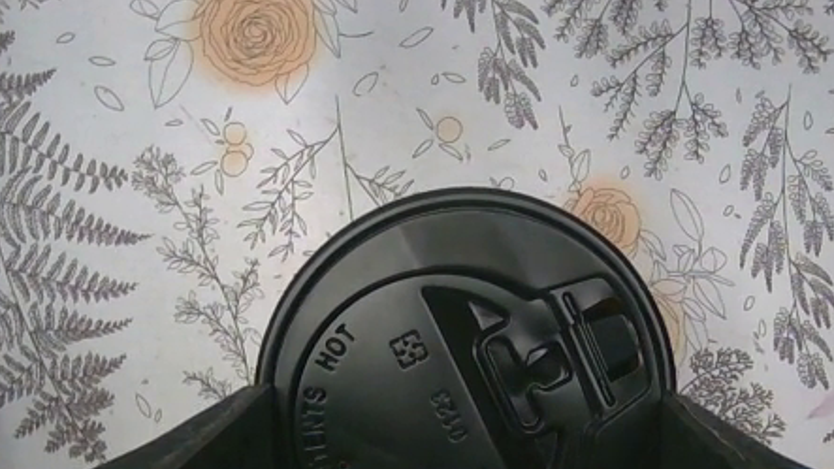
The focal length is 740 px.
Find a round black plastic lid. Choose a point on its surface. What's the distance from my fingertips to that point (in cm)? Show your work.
Where the fingertips would meet: pixel (466, 409), depth ≈ 14.9 cm
Round black plastic lid: pixel (469, 355), depth ≈ 14.5 cm
Forward = object depth - fingertip depth = 14.5 - 14.9 = -0.4 cm
Right of the fingertips ≈ 0.1 cm
Down from the fingertips ≈ -1.1 cm
Total distance = sqrt(forward^2 + right^2 + down^2) = sqrt((-0.4)^2 + 0.1^2 + (-1.1)^2) = 1.2 cm
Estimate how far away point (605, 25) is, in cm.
26.6
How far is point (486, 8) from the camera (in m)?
0.264
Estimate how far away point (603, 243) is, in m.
0.148
